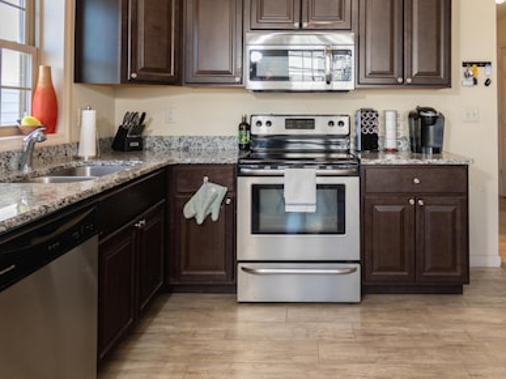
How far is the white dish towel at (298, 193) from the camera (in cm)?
272.5
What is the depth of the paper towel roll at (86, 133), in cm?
276.2
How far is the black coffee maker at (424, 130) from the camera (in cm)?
317.4
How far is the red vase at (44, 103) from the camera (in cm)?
256.6
